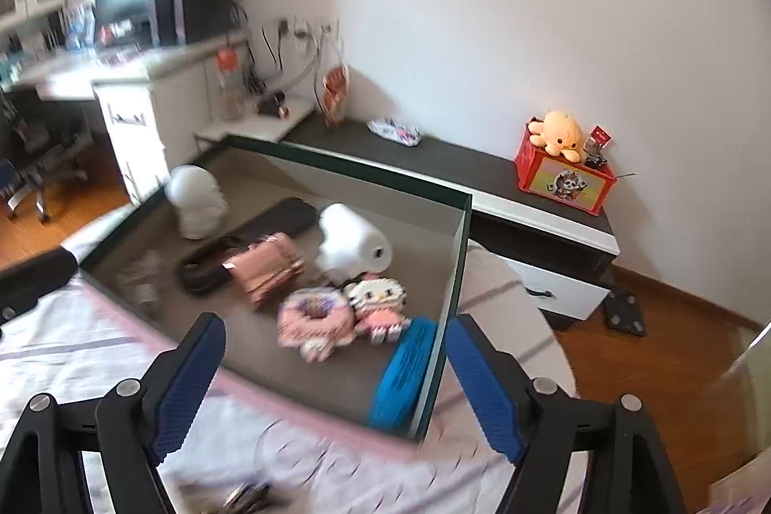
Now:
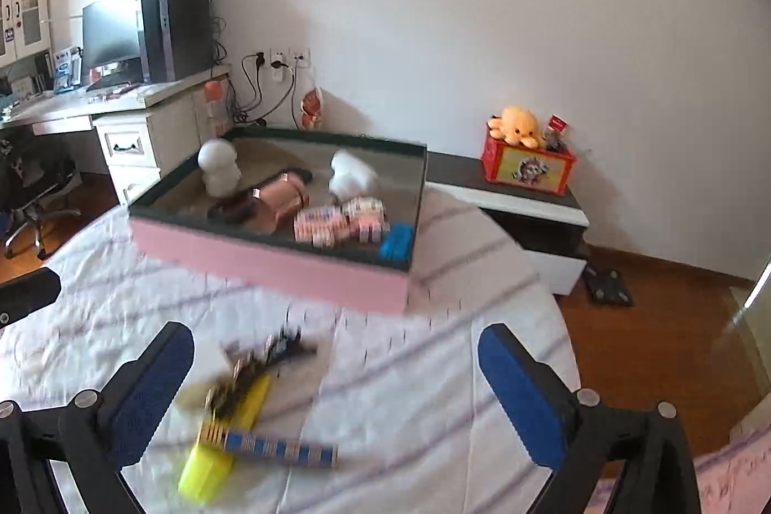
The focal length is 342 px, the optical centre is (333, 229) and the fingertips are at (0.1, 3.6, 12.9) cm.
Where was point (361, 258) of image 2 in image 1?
[355, 418]
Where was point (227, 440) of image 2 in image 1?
out of view
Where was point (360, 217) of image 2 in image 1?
[371, 310]
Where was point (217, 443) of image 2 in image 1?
out of view
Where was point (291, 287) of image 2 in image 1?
[268, 410]
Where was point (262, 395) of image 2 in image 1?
out of view
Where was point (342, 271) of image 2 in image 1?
[329, 427]
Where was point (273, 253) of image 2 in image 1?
[241, 386]
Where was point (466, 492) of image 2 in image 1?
out of view
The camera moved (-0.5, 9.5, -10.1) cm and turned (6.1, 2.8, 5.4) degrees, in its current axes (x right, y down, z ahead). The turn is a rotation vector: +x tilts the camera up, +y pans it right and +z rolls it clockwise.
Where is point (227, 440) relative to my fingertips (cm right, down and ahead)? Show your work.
Same point in image 1: out of view, so can't triangulate
Depth by eye ≈ 15.6 cm
Right of the camera ≈ -5.8 cm
Down from the camera ≈ 11.7 cm
Offset = (right, down, depth) - fingertips = (-5.8, 11.7, 15.6) - (0.1, 3.6, 12.9) = (-5.9, 8.1, 2.7) cm
Would the fingertips close on that exact spot? no
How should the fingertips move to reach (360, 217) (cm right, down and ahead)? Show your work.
Same point in image 1: (371, 310)
Lens distortion: small
With the camera's turn undone = (371, 310) rotated by (-6.1, -2.8, -5.4) degrees = (364, 346)
Shift in y = 346 - 217 = 129 px
Pixels from centre = 346 - 229 = 117 px
Depth = (focal length * move down - pixels from centre * move ahead) / shift = (342 * 9.5 - 117 * (-10.1)) / 129 = (3249 - (-1181.7)) / 129 = 4430.7 / 129 = 34.3 cm
Right of the camera = (x - centre x) * depth / focal length = (360 - 333) * 34.3 / 342 = 2.7 cm
Down from the camera = (y - centre y) * depth / focal length = (217 - 229) * 34.3 / 342 = -1.2 cm
Offset = (right, down, depth) - fingertips = (2.7, -1.2, 34.3) - (0.1, 3.6, 12.9) = (2.6, -4.8, 21.4) cm
Would the fingertips close on that exact spot? no
